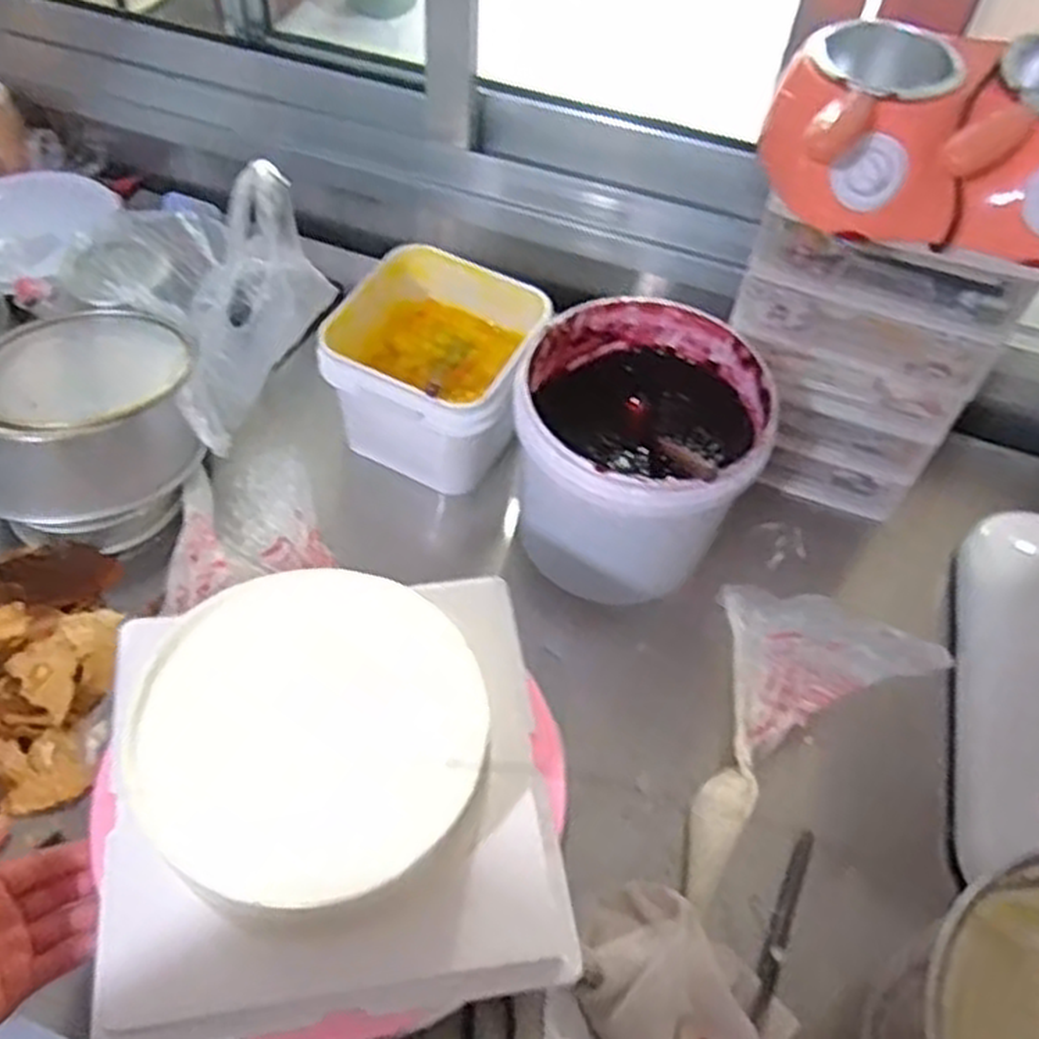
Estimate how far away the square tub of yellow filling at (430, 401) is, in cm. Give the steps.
Edges: (465, 260), (383, 466)
Physical size ≈ 20.8 cm
Size in the image = sqrt((465 - 383)^2 + (466 - 260)^2) = 222 px
Focal length ≈ 930 px
Distance = focal length * physical size / size in the image = 930 * 20.8 / 222 = 87.1 cm
